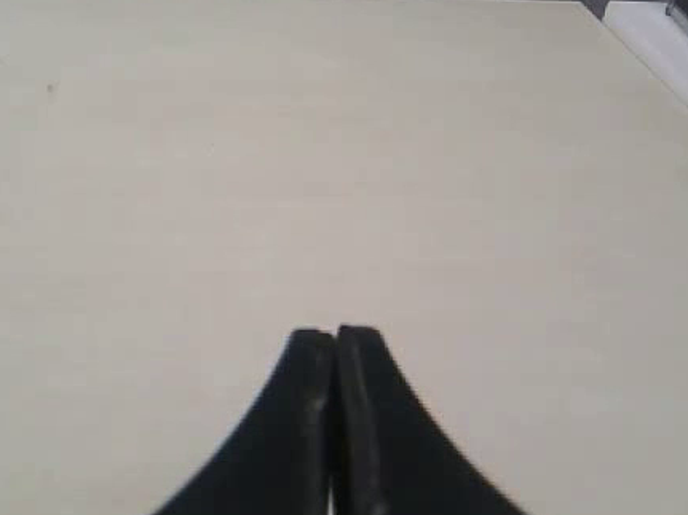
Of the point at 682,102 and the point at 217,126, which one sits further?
the point at 682,102

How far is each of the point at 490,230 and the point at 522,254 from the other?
0.022 meters

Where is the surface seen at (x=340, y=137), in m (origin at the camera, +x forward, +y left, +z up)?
(0.479, 0.002, 0.074)

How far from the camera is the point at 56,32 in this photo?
1.762ft

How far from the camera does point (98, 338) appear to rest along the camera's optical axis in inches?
13.50

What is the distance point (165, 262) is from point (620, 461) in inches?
8.59

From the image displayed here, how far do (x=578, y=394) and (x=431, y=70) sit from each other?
0.284m

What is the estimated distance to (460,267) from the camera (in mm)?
404

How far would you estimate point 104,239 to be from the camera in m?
0.389

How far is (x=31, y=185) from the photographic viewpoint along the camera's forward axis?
1.354ft

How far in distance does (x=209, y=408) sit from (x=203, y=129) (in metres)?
0.201

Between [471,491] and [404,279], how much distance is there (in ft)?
1.036

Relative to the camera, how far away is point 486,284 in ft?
1.301

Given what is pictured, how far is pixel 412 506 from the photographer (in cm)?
7.4

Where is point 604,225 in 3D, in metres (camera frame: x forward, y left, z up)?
(0.444, -0.146, 0.018)

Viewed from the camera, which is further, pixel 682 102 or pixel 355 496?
pixel 682 102

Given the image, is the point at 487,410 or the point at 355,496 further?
the point at 487,410

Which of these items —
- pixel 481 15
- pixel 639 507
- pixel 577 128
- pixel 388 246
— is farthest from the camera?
pixel 481 15

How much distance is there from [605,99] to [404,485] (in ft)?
1.724

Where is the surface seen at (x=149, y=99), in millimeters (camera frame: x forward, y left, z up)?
(486, 122, 99)

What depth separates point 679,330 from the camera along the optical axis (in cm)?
38.9

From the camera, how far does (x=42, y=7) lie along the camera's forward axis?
1.849 feet

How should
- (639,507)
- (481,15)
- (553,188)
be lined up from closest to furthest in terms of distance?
(639,507) → (553,188) → (481,15)
